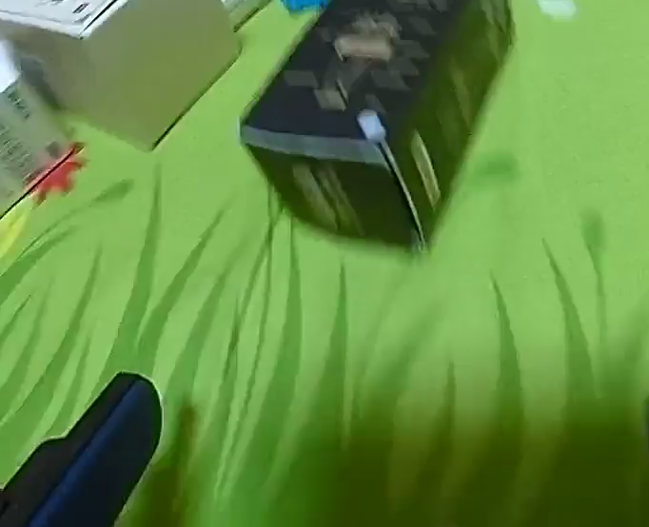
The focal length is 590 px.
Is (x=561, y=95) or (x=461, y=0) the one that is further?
(x=561, y=95)

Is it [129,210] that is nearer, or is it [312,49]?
[312,49]

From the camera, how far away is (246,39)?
217 millimetres

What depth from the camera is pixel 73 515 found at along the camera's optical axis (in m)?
0.08

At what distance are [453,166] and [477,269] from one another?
0.097 ft

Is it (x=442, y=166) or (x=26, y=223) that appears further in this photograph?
(x=26, y=223)

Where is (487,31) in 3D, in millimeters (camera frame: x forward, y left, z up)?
(151, -45, 65)

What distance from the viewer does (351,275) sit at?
0.482 ft

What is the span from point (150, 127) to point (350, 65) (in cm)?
9.5

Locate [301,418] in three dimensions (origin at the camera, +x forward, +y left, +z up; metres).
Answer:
(0.132, 0.006, -0.036)

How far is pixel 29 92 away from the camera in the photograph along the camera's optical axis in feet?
0.61

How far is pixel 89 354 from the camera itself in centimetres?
16.1

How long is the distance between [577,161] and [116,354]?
0.14 metres

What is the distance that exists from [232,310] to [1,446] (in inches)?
3.48

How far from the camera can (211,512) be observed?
127mm

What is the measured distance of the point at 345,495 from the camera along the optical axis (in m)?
0.12

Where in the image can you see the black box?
(385, 81)

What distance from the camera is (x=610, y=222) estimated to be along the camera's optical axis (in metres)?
0.13
